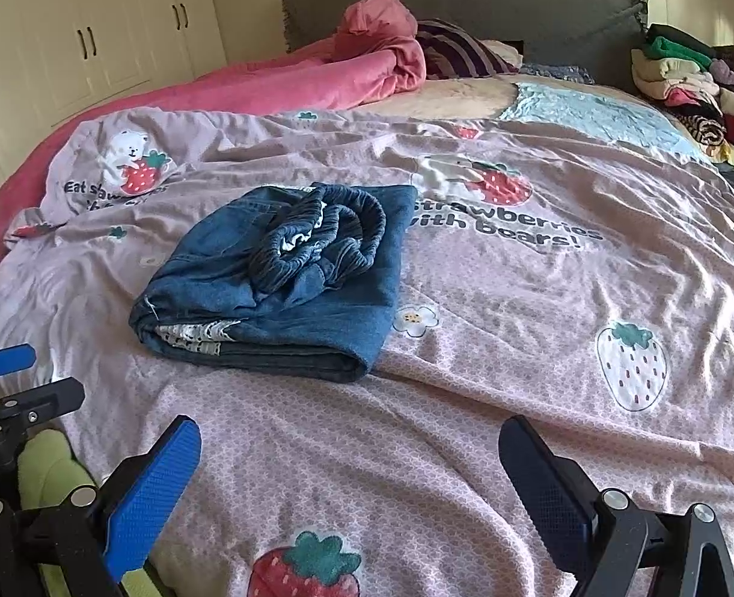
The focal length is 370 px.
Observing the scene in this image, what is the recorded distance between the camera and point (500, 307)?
0.816 ft

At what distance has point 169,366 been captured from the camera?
0.788ft

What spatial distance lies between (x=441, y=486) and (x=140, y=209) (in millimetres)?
511

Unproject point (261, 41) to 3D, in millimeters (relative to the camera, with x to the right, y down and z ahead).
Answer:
(-742, -1921, 2184)

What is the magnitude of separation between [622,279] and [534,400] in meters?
0.171

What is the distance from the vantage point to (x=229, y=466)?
7.35 inches

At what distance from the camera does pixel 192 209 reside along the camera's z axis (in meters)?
0.434

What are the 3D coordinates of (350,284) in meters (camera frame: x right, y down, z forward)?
(-0.011, -0.010, 0.261)

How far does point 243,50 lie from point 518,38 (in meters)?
2.000

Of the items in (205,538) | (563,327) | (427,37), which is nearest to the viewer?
(205,538)

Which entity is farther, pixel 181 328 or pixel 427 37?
pixel 427 37

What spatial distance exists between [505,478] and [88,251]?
1.752 feet

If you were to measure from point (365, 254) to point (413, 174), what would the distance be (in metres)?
0.215

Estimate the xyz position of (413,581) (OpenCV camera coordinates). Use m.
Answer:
(0.023, 0.126, 0.131)

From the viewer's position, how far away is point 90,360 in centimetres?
26.1

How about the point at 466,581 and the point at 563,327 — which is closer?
the point at 466,581

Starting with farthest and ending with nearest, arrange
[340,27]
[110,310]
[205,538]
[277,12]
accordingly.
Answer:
[277,12], [340,27], [110,310], [205,538]

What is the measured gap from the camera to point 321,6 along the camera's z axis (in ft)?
5.660

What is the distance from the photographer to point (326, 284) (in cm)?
26.0

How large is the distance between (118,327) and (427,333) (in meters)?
0.266

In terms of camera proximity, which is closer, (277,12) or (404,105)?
(404,105)

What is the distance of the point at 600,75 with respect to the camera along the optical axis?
1.381m

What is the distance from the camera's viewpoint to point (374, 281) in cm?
25.3
